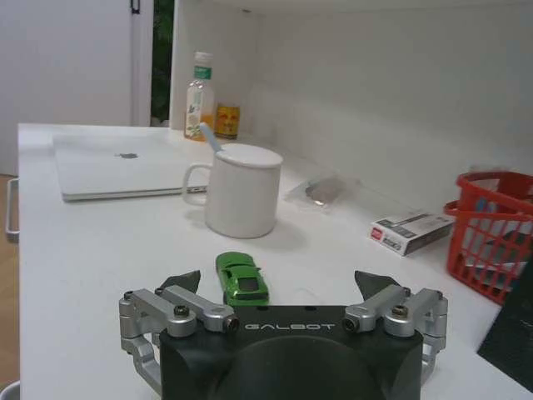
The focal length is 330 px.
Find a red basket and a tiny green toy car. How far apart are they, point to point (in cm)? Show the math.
Red basket: at (491, 246), depth ≈ 34.1 cm
Tiny green toy car: at (245, 287), depth ≈ 27.3 cm
Gap across the image ≈ 25.8 cm
Depth gap = 34.1 - 27.3 = 6.8 cm
Total distance = √(gap across the image² + depth gap²) = √(25.8² + 6.8²) = 26.7 cm
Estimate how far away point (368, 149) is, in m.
0.657
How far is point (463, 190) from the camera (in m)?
0.357
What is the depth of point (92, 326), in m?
0.238
